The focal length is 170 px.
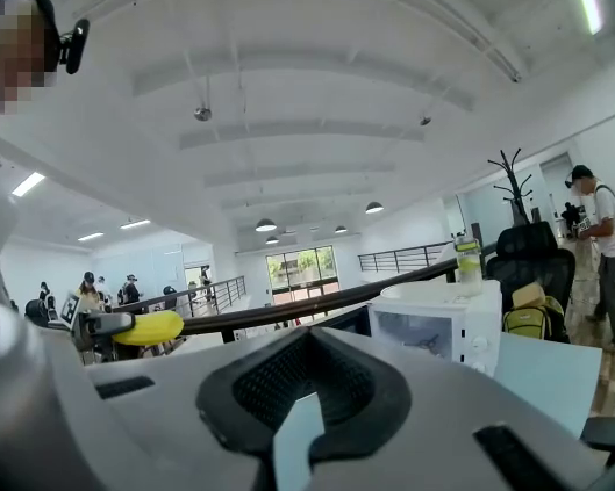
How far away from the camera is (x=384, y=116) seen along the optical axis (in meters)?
2.811

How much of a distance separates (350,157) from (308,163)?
111.1 cm

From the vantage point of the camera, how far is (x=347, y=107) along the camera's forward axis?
2555 millimetres

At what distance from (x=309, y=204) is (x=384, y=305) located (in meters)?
5.854

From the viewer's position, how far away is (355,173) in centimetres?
468.0

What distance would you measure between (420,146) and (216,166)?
5198 millimetres

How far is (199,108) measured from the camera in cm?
134.3

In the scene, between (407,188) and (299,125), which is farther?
(407,188)

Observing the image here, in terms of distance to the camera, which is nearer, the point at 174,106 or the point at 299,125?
the point at 174,106

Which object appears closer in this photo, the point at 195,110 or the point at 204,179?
the point at 195,110

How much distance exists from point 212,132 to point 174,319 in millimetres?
3520

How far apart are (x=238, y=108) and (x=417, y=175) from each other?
4658mm

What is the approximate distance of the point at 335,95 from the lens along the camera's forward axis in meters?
2.272

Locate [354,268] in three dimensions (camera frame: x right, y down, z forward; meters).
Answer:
(1.921, 0.974, 7.096)

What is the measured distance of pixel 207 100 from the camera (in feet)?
6.127

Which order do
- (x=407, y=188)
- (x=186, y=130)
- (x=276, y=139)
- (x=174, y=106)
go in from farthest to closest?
1. (x=407, y=188)
2. (x=276, y=139)
3. (x=186, y=130)
4. (x=174, y=106)

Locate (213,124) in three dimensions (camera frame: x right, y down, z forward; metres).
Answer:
(-1.571, -1.979, 2.347)

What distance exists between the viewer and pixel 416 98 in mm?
2238

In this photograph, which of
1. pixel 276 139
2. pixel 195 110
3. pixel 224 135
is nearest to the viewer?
pixel 195 110

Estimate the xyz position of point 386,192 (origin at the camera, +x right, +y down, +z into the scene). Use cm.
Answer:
(273.1, -184.1, 557.7)

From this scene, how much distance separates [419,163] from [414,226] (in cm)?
191.5

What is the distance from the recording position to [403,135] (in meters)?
3.358

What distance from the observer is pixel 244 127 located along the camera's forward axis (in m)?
2.660
